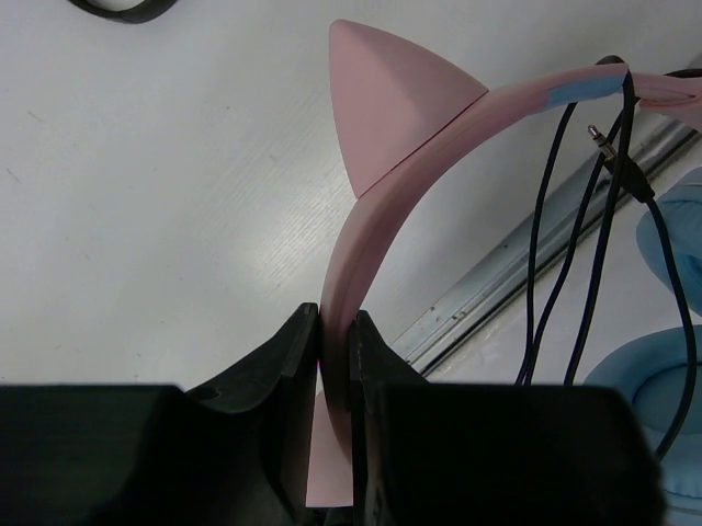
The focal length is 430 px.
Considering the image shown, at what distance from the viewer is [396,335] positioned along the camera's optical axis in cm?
38.6

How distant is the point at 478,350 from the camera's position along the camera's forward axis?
14.54 inches

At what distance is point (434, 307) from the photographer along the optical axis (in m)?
0.377

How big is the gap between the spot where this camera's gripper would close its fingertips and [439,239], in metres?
0.224

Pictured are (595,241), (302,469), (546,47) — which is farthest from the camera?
(595,241)

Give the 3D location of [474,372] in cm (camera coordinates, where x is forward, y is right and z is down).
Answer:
(37.5, 10.7, 9.2)

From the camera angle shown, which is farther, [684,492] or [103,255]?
[103,255]

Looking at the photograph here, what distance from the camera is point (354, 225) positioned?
4.81 inches

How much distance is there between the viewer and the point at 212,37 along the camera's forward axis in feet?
1.120

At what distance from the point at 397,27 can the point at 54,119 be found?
0.313m

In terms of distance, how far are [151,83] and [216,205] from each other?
11.3cm

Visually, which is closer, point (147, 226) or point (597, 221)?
point (597, 221)

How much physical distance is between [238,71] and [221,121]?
0.042 metres

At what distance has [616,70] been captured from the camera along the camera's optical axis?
0.376ft

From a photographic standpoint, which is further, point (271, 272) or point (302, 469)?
point (271, 272)

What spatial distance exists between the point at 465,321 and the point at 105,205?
1.135 feet

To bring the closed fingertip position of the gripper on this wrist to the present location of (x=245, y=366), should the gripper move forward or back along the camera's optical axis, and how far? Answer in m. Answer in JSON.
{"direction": "back", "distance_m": 0.057}

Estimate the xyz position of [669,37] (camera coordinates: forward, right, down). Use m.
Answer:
(0.290, 0.217, -0.156)

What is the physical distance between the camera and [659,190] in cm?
31.0

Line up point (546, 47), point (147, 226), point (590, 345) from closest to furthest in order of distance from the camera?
1. point (546, 47)
2. point (590, 345)
3. point (147, 226)

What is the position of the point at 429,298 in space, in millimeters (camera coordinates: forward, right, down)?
(371, 67, 27)

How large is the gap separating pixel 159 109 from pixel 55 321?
254 mm

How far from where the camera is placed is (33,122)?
388mm

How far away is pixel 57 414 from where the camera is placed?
33 mm

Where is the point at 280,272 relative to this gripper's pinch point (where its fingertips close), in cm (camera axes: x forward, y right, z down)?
(23.8, -5.7, -1.2)

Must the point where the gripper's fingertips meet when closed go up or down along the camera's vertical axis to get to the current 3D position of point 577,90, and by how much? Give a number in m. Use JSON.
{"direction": "up", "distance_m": 0.064}

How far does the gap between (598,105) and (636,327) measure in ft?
0.572
